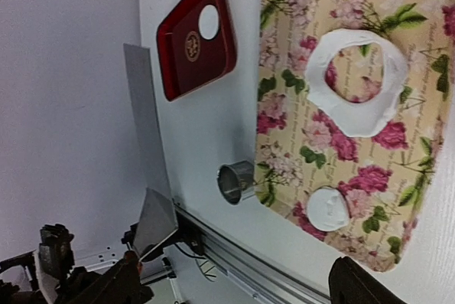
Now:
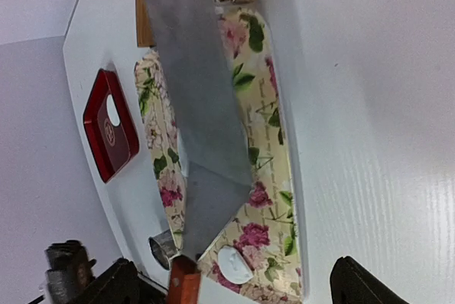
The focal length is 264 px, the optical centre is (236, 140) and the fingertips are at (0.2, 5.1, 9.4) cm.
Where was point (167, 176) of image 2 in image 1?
[270, 100]
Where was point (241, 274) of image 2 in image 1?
[334, 220]
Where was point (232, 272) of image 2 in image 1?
[322, 217]
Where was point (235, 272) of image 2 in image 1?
[327, 218]
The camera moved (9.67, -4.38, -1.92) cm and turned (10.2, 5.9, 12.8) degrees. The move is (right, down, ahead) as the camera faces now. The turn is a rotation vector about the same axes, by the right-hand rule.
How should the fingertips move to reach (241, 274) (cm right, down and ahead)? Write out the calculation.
Same point in image 1: (334, 220)
Lens distortion: too large to triangulate
Depth by eye: about 28.1 cm
Right of the camera: about 0.5 cm
Down from the camera: about 15.6 cm
Offset = (right, down, depth) - fingertips = (0.5, 15.6, 28.1) - (0.2, 5.1, 9.4) = (0.3, 10.5, 18.7) cm
Between the fingers? no
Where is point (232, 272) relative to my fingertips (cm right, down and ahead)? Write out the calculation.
Same point in image 1: (322, 217)
Lens distortion: too large to triangulate
Depth by eye: about 29.2 cm
Right of the camera: about -0.6 cm
Down from the camera: about 16.0 cm
Offset = (right, down, depth) - fingertips = (-0.6, 16.0, 29.2) - (0.2, 5.1, 9.4) = (-0.8, 10.9, 19.8) cm
Between the fingers? no
